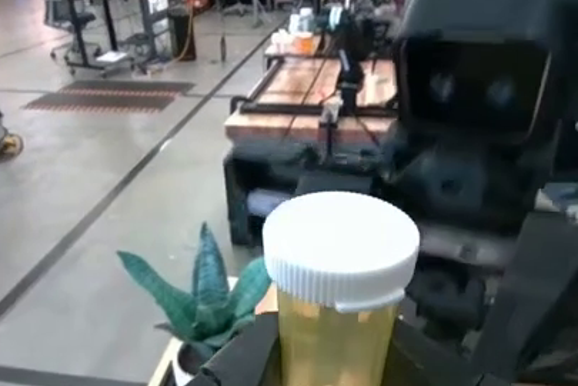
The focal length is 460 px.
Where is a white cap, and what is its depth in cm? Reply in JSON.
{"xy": [341, 250], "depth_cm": 8.1}
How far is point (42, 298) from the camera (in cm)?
217.8
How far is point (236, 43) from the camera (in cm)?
597.8
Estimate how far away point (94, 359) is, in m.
1.85
